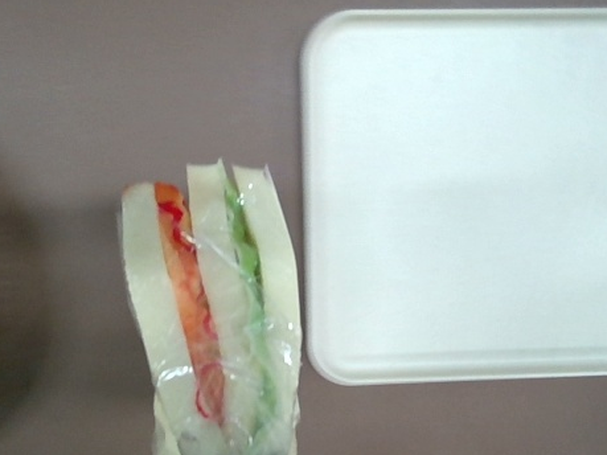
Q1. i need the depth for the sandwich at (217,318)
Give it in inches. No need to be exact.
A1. The sandwich at (217,318) sits about 5 in away.

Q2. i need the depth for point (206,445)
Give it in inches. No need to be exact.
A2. Point (206,445) sits about 4 in away.

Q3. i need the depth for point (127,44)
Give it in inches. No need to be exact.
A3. Point (127,44) sits about 14 in away.

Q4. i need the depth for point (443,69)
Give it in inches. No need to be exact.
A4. Point (443,69) sits about 14 in away.

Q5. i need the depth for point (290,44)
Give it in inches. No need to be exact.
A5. Point (290,44) sits about 14 in away.

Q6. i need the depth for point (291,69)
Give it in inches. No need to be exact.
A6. Point (291,69) sits about 14 in away.

